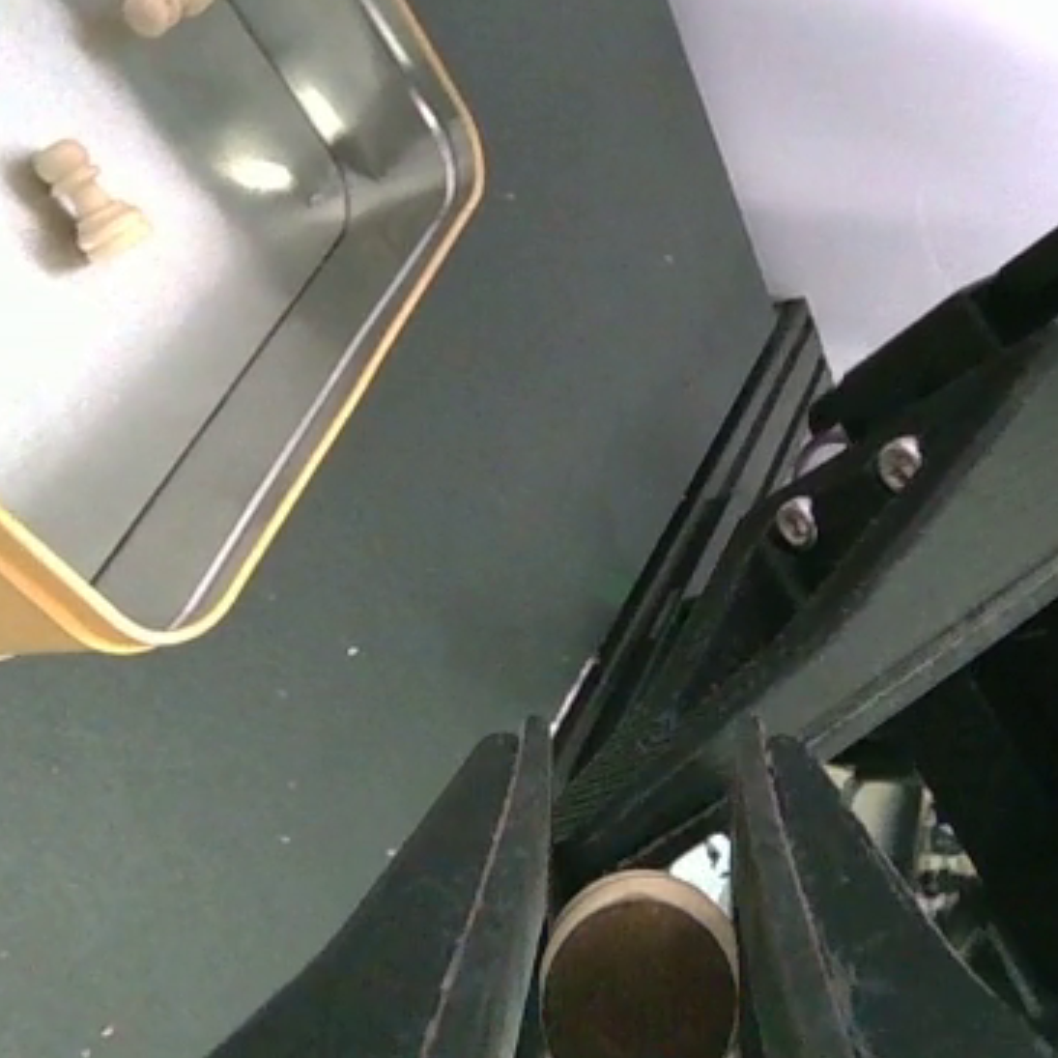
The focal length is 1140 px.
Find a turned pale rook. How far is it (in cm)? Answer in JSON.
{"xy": [108, 227], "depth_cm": 26.0}
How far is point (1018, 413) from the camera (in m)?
0.114
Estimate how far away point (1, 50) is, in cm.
25.7
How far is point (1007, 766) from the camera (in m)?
0.151
